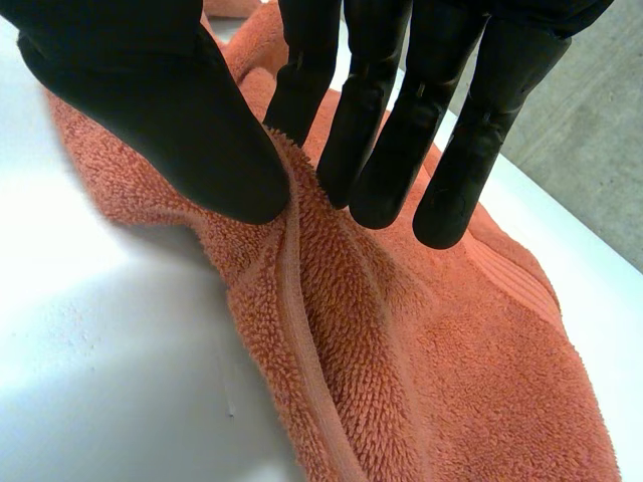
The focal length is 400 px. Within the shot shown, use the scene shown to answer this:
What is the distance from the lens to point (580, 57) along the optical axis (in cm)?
56.2

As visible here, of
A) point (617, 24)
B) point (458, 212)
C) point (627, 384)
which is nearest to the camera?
point (458, 212)

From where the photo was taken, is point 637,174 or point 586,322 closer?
point 586,322

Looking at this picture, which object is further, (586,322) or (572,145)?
(572,145)

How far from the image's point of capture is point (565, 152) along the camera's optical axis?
58.9 centimetres

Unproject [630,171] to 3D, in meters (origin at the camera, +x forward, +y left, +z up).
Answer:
(0.537, -0.429, 0.091)

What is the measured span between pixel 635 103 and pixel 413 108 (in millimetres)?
581

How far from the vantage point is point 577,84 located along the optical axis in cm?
56.9

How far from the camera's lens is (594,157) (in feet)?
1.85

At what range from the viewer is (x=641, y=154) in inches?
20.74

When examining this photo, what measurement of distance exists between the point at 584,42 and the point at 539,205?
244 mm

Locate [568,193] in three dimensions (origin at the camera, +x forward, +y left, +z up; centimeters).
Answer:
(59.2, -37.7, 6.7)

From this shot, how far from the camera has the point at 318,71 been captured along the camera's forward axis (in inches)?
5.58

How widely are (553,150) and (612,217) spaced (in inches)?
5.04

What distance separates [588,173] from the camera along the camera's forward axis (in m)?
0.57

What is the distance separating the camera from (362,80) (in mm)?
133

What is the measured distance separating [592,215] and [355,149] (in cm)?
58.4
